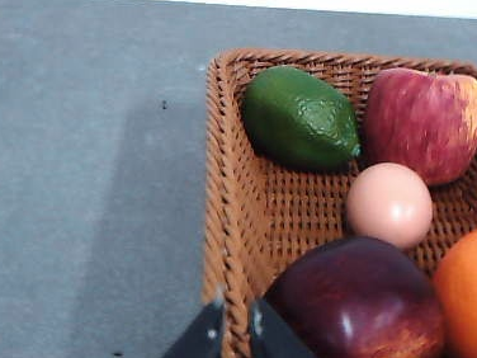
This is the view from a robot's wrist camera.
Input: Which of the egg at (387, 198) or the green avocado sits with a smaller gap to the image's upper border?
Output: The green avocado
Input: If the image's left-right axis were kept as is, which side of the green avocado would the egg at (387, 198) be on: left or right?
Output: Right
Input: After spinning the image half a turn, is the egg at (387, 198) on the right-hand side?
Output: No
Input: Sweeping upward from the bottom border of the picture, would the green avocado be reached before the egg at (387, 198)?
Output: No
